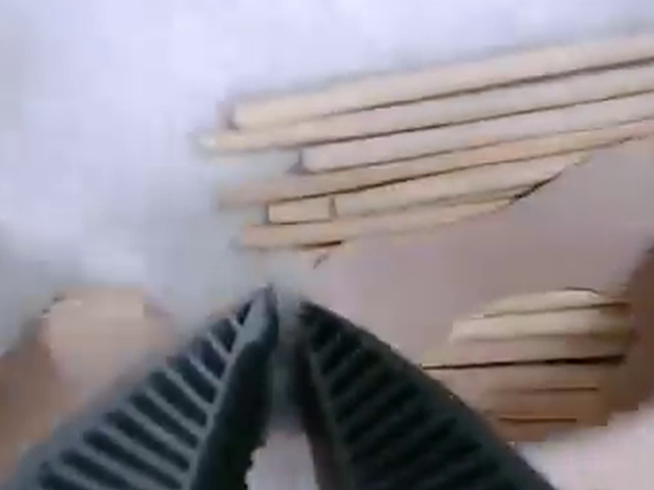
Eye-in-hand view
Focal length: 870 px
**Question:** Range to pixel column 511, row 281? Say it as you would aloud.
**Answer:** twenty centimetres

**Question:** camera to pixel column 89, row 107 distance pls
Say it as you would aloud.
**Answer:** eighteen centimetres

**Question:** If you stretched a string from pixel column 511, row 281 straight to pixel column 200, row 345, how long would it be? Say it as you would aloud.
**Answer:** ten centimetres

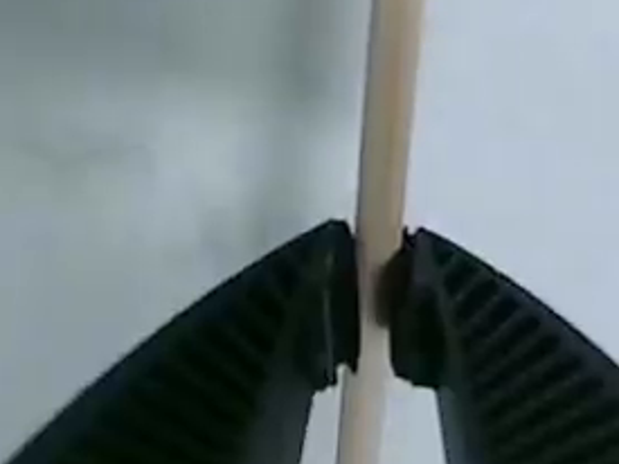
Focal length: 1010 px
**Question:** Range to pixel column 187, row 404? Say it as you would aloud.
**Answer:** ten centimetres

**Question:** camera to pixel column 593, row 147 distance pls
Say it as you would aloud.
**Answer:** fifteen centimetres

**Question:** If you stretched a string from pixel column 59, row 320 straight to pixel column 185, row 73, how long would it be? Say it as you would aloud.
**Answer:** five centimetres

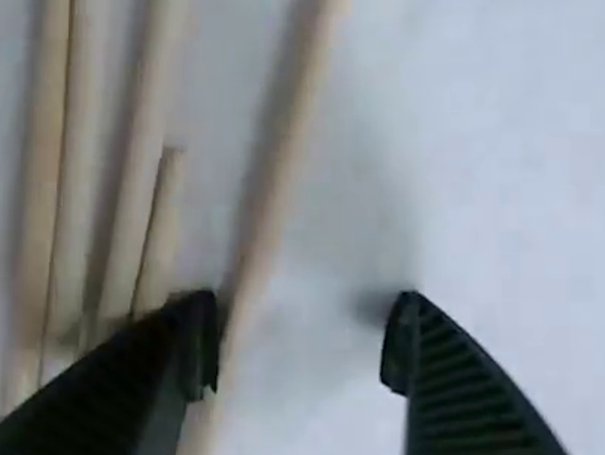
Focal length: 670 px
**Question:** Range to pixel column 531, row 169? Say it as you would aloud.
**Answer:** thirteen centimetres

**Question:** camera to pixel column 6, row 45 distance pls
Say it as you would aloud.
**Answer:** eleven centimetres

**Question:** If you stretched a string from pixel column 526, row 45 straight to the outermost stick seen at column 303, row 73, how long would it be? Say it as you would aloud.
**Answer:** four centimetres

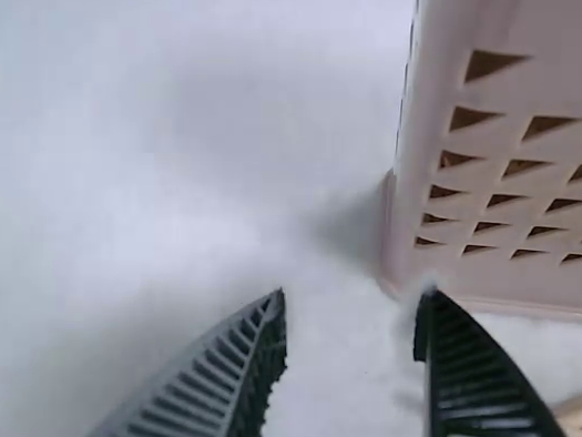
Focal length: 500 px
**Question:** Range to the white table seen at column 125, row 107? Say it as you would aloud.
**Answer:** twenty-seven centimetres

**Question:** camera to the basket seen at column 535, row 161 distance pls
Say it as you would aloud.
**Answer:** eleven centimetres

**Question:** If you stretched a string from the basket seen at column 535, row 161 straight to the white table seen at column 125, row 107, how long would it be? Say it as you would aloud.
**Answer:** twenty-two centimetres

